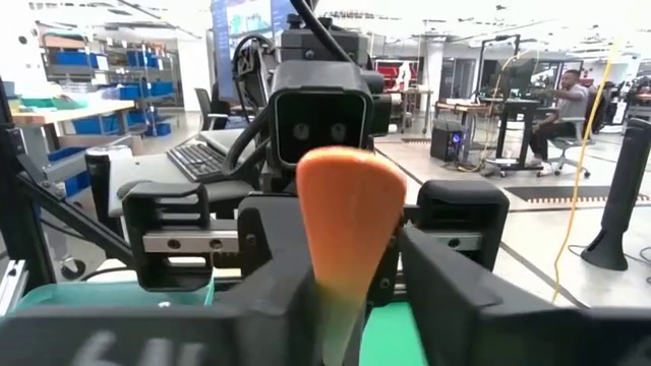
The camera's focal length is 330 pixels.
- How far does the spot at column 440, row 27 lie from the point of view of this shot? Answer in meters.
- 4.90 meters
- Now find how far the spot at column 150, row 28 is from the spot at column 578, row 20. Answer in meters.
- 5.93 meters
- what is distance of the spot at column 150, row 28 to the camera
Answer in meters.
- 4.63 meters
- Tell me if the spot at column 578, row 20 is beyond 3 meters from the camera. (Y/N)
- Y
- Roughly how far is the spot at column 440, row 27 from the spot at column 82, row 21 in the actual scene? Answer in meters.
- 4.96 meters
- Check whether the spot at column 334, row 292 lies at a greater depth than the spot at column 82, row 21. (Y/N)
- N
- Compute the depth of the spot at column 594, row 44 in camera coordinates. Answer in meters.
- 4.45 meters
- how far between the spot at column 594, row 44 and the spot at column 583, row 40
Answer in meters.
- 0.15 meters
